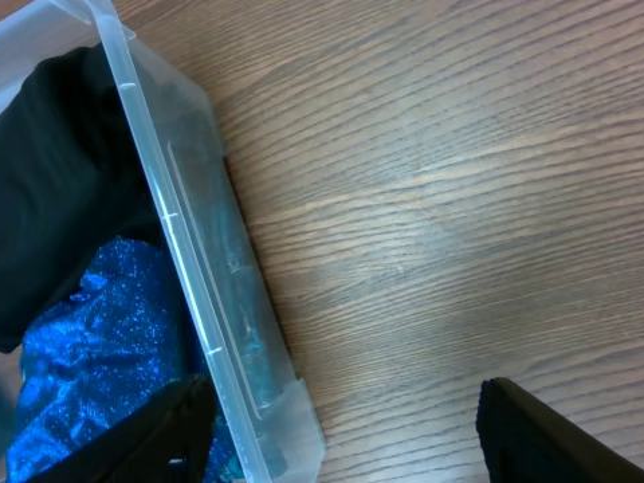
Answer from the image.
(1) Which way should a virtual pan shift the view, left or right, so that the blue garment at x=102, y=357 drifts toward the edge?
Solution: right
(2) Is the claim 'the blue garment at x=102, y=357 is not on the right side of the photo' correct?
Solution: yes
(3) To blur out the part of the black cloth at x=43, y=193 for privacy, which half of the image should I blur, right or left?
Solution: left
